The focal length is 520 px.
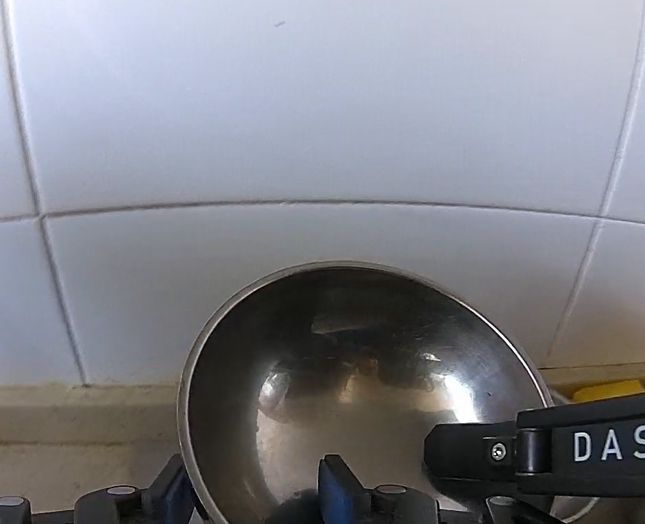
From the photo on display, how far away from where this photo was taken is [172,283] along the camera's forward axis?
0.281 meters

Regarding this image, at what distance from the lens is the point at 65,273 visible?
26.6 cm

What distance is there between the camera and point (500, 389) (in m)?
0.151

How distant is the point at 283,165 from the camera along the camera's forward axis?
0.255 meters

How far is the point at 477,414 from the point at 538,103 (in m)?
0.181

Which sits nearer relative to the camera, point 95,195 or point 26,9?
point 26,9

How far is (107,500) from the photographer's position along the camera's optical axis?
84mm

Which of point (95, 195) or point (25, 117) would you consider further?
point (95, 195)

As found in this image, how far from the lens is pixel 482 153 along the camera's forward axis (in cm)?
26.5

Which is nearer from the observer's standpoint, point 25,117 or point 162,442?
point 25,117

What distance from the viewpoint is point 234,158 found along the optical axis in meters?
0.249

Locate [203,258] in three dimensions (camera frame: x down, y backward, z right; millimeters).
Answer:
(-2, -277, -65)

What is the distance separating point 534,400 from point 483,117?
16.2 cm

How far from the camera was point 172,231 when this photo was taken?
26.4 cm

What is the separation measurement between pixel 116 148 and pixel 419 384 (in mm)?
180

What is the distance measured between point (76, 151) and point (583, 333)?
0.357 m

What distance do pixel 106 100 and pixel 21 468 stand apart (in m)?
0.252

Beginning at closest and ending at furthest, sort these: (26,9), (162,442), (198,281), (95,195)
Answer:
(26,9)
(95,195)
(198,281)
(162,442)

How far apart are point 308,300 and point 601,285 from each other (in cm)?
26.8

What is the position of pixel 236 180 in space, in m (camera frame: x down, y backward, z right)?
(-0.042, -0.255, -0.042)

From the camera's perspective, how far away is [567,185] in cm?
28.2

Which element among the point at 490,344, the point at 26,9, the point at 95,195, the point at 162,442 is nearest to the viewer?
the point at 490,344

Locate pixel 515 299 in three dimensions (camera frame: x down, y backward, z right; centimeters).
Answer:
(2.1, -32.4, 12.9)
